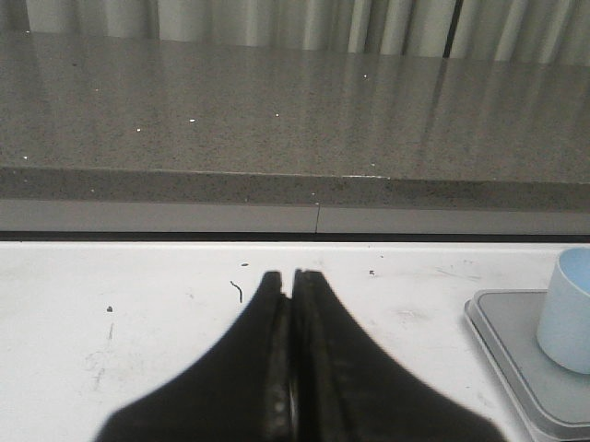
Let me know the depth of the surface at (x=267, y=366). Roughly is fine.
75 millimeters.
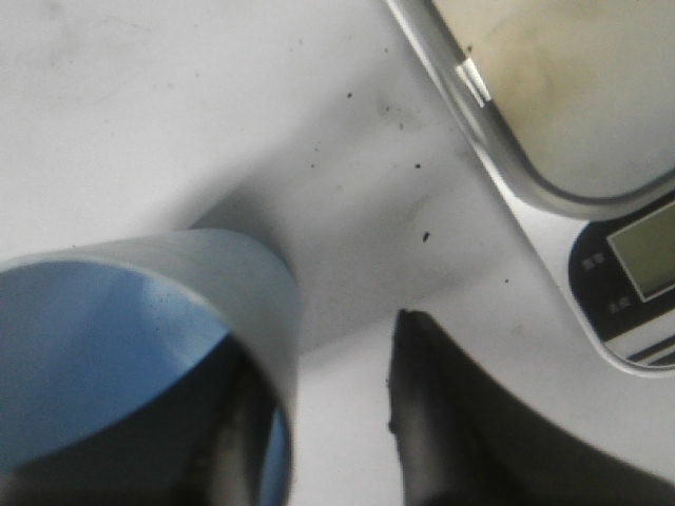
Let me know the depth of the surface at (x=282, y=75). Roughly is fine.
163 millimeters.
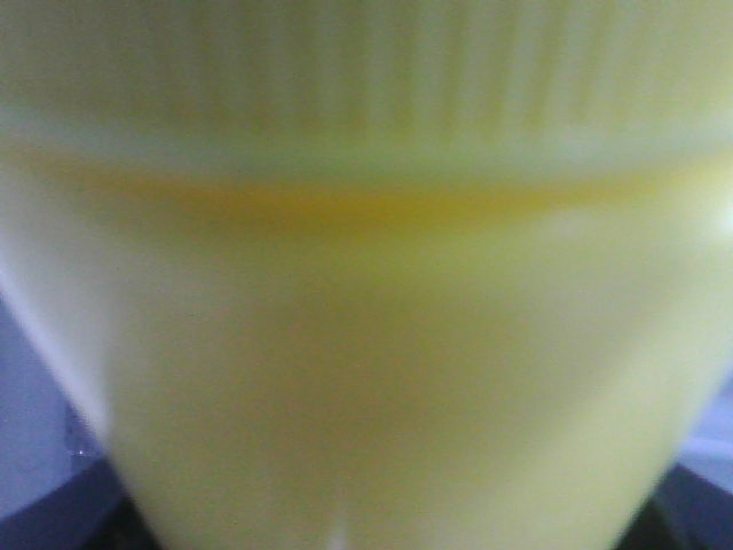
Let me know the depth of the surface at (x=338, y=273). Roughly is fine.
119 millimeters.
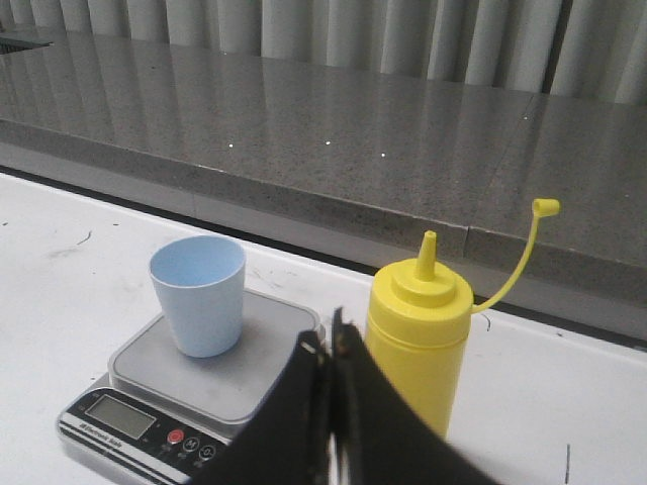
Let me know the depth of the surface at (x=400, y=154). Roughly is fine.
686 millimeters.
